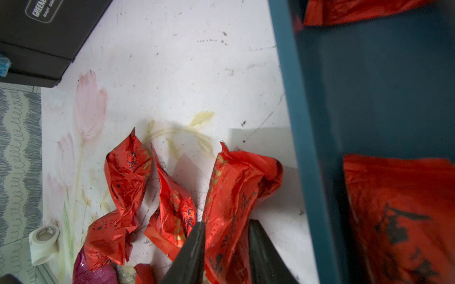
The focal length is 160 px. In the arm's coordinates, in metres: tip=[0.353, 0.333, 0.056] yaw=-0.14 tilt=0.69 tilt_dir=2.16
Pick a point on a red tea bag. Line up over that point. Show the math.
Red tea bag: pixel (236, 192)
Where the gripper would land: (226, 230)
Gap right in the picture ≈ 0.005 m
Gap up in the picture ≈ 0.021 m
Picture right, in the arm's axes = (cos(yaw), sin(yaw)) = (cos(-0.14), sin(-0.14)) = (0.990, -0.140)
Picture up, in the arm's axes = (-sin(yaw), cos(yaw)) = (0.140, 0.990)
Move = gap right × picture right + gap up × picture up = 0.005 × (0.990, -0.140) + 0.021 × (0.140, 0.990) = (0.008, 0.020) m
Target = tip + move = (0.353, 0.333) + (0.008, 0.020) = (0.361, 0.353) m
Distance to move = √(0.008² + 0.020²) = 0.022 m
Already lined up (within 0.02 m)? 0.022 ≥ 0.02, so no
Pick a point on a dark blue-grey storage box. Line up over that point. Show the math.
Dark blue-grey storage box: pixel (369, 86)
Where the gripper would land: (226, 230)
Gap right in the picture ≈ 0.075 m
Gap up in the picture ≈ 0.079 m
Picture right, in the arm's axes = (cos(yaw), sin(yaw)) = (cos(-0.14), sin(-0.14)) = (0.990, -0.140)
Picture up, in the arm's axes = (-sin(yaw), cos(yaw)) = (0.140, 0.990)
Move = gap right × picture right + gap up × picture up = 0.075 × (0.990, -0.140) + 0.079 × (0.140, 0.990) = (0.085, 0.068) m
Target = tip + move = (0.353, 0.333) + (0.085, 0.068) = (0.438, 0.401) m
Distance to move = √(0.085² + 0.068²) = 0.109 m
Already lined up (within 0.02 m)? 0.109 ≥ 0.02, so no
